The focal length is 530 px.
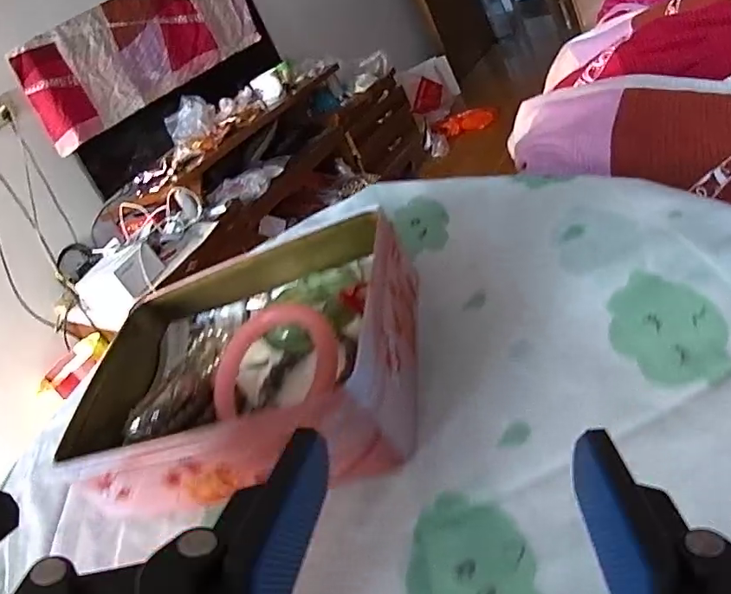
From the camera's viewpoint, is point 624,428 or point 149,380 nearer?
point 624,428

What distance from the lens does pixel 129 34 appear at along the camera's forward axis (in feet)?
4.502

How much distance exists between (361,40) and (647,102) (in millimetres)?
2314

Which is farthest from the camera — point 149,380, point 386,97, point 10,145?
point 386,97

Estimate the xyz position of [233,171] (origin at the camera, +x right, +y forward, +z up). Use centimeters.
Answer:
(-42.3, 161.1, 39.3)

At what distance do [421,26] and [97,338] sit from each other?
252.6cm

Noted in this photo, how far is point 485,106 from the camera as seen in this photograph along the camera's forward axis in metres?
2.439

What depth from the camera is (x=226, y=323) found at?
0.355 m

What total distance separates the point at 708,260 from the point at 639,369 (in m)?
0.064

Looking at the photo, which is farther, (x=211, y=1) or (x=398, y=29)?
(x=398, y=29)

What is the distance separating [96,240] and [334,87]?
37.31 inches

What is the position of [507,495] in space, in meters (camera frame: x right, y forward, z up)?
(0.048, 0.170, -0.069)

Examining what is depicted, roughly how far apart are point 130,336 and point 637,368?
12.39 inches

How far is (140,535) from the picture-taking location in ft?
0.794

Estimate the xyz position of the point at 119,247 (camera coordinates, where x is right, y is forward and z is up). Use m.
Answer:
(-0.645, 1.279, 0.129)

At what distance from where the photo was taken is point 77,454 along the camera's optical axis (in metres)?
0.267

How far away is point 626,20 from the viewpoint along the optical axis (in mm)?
712

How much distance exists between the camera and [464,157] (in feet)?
6.631

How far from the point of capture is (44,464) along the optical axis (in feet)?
1.089

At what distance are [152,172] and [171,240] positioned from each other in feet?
0.989

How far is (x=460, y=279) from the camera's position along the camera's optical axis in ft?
0.932

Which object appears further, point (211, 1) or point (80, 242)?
point (211, 1)

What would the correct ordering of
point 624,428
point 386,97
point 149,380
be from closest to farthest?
point 624,428 → point 149,380 → point 386,97
